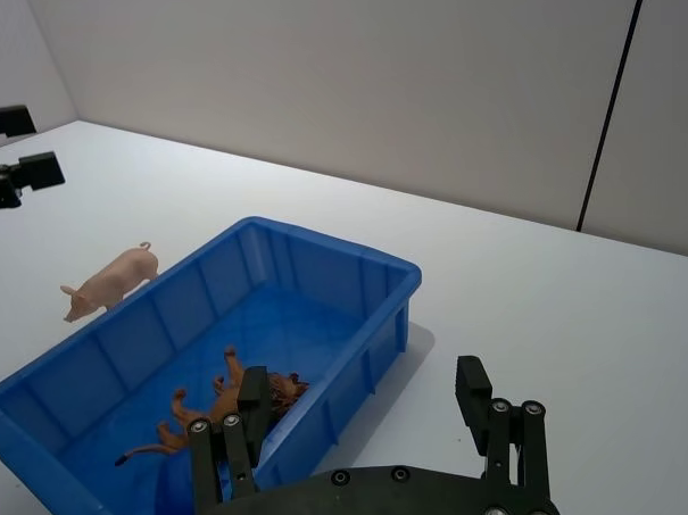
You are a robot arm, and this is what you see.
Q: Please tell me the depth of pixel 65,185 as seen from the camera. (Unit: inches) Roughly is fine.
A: Estimated at 26in.
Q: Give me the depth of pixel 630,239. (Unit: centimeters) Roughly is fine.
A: 45cm from the camera.
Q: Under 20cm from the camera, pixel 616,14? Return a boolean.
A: False
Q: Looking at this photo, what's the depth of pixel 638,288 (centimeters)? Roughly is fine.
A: It's about 39cm away.
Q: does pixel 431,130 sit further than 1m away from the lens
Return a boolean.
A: False
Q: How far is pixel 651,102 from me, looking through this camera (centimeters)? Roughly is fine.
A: 38cm or so.
